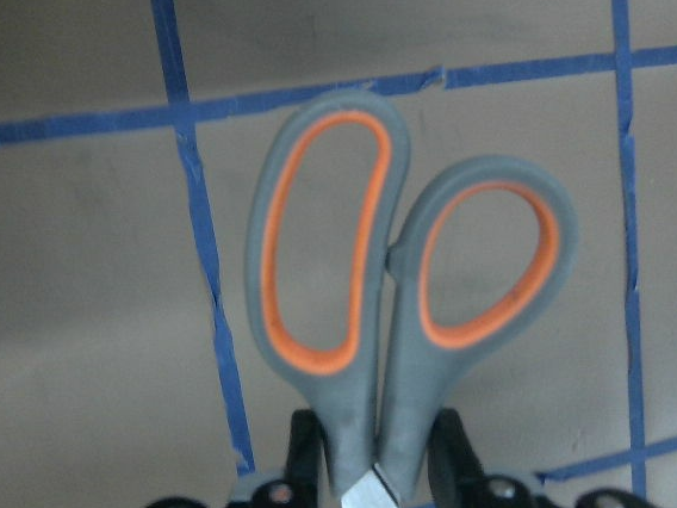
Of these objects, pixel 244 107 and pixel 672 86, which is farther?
pixel 672 86

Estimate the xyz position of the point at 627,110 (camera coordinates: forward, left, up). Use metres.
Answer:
(0.310, -0.162, 0.080)

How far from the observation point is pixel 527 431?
331 millimetres

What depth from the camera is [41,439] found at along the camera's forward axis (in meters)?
0.277

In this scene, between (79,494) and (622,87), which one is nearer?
(79,494)

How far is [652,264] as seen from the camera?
329mm

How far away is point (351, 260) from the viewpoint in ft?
0.961

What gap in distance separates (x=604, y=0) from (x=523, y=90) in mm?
66

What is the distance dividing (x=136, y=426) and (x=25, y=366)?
2.41 inches

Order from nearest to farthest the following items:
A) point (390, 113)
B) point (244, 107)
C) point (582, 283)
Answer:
point (390, 113) → point (244, 107) → point (582, 283)

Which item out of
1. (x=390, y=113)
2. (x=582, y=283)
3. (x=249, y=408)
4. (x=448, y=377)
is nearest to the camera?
(x=448, y=377)

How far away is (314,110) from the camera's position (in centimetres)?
25.8

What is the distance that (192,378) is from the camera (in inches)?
11.28

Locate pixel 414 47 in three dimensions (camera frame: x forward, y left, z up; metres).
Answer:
(0.281, -0.039, 0.105)

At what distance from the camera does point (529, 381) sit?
1.069 feet

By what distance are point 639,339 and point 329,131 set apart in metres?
0.225

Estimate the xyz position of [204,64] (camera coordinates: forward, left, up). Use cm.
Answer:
(26.3, 6.4, 9.0)

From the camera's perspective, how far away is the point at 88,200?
0.263 metres

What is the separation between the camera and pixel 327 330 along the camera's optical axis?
29.7 centimetres

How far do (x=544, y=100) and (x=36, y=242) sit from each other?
0.269 meters

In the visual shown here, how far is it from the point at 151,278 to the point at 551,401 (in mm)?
238

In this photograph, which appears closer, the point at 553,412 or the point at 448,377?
the point at 448,377

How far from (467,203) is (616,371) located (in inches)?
5.63
